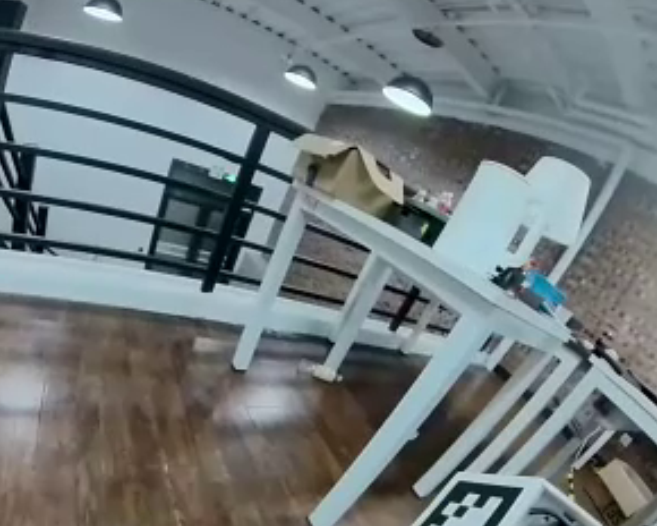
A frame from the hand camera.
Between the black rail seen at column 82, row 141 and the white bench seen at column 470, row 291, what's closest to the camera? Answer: the white bench
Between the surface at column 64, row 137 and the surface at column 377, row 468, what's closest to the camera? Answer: the surface at column 377, row 468
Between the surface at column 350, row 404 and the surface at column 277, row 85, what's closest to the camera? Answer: the surface at column 350, row 404
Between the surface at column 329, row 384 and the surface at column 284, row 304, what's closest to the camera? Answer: the surface at column 329, row 384
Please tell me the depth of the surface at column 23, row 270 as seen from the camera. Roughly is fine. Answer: around 1.1 meters
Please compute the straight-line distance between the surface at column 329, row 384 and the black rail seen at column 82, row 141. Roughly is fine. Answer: around 5.0 meters
